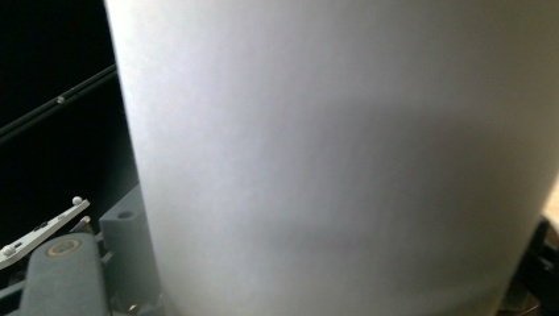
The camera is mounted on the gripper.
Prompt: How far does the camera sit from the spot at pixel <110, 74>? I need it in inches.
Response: 41.9 inches

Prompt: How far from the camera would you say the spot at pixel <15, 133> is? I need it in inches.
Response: 35.0 inches

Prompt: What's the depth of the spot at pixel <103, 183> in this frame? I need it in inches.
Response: 42.7 inches

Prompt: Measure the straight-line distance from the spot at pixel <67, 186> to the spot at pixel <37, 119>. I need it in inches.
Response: 9.6 inches

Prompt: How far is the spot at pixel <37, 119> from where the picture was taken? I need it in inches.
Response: 36.3 inches

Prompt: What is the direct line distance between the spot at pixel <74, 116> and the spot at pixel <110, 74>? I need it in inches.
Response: 7.8 inches

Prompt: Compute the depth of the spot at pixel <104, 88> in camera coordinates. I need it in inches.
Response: 41.7 inches

